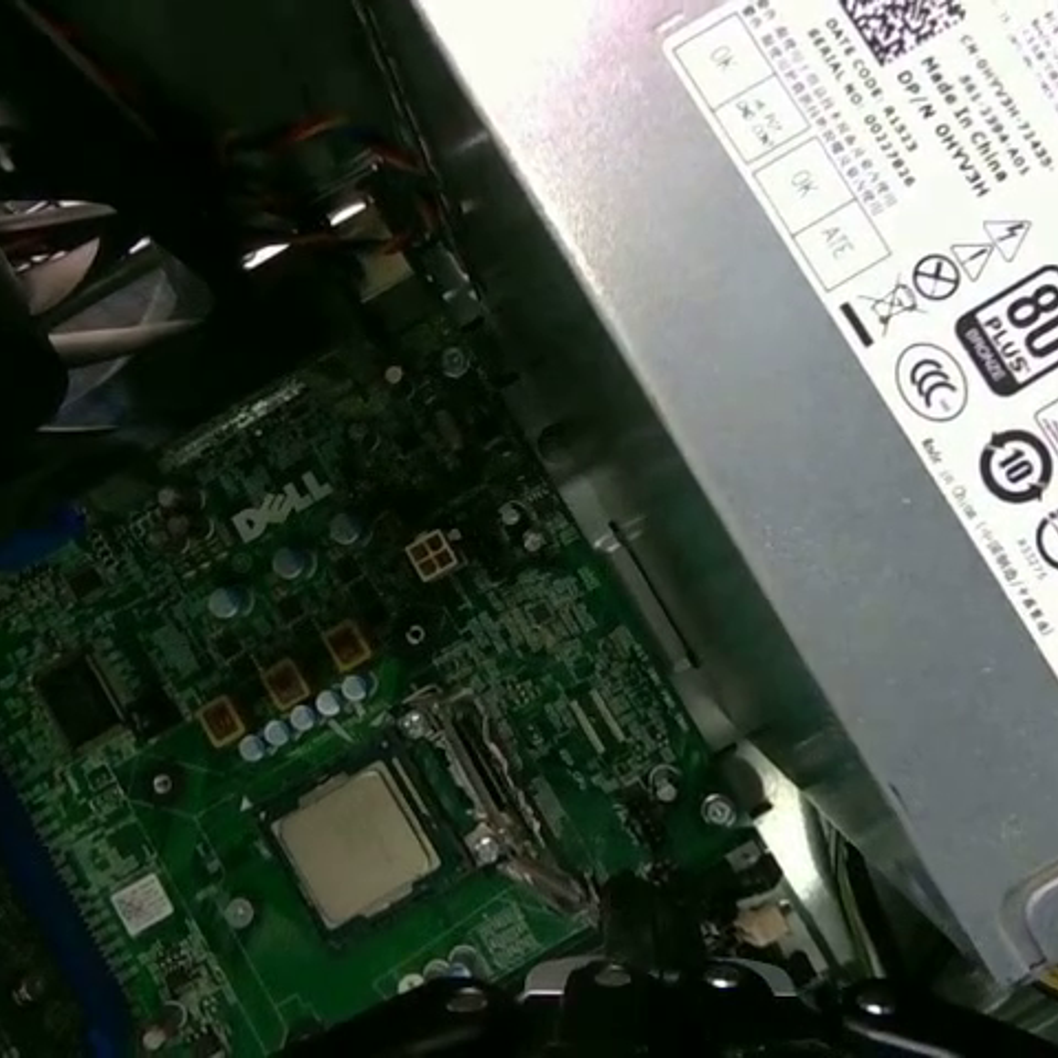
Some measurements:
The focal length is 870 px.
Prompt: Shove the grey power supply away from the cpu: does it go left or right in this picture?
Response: right

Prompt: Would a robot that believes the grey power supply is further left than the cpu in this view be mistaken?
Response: yes

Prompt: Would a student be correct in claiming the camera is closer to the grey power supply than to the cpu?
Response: yes

